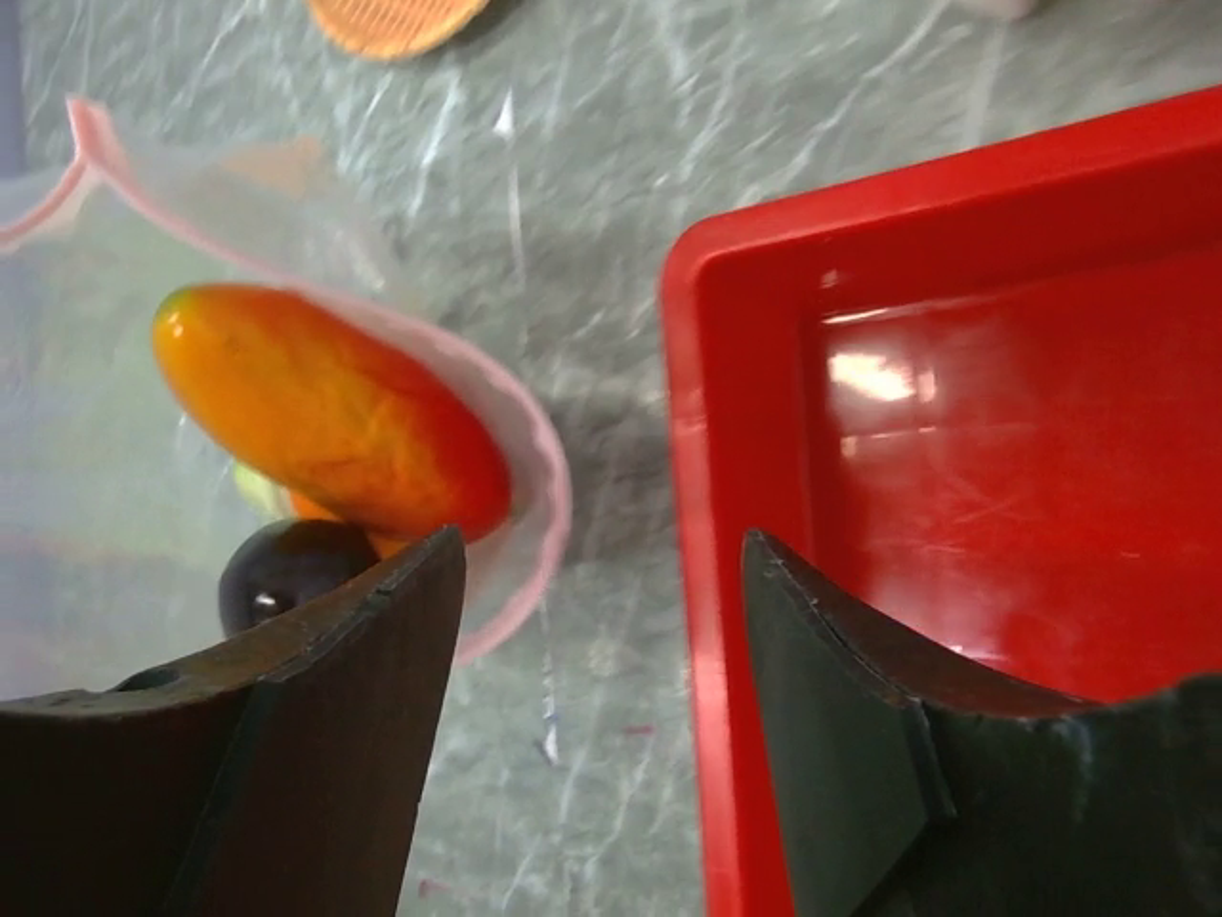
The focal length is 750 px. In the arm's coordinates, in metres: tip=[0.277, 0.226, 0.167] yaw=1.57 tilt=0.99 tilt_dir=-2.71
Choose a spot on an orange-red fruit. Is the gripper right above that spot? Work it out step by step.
Orange-red fruit: at (308, 400)
Spot straight below the gripper: (835, 501)
Error right in the image ~ -0.077 m
Error up in the image ~ 0.031 m
Image right, in the arm's axes = (cos(yaw), sin(yaw)) = (cos(1.57), sin(1.57)) = (0.001, 1.000)
Image up, in the arm's axes = (-sin(yaw), cos(yaw)) = (-1.000, 0.001)
Move = error right * image right + error up * image up = -0.077 * (0.001, 1.000) + 0.031 * (-1.000, 0.001) = (-0.031, -0.077) m
Target = tip + move = (0.277, 0.226) + (-0.031, -0.077) = (0.246, 0.149) m
Distance to move = sqrt((-0.031)**2 + (-0.077)**2) = 0.083 m
Lined up (within 0.02 m)? 0.083 >= 0.02, so no
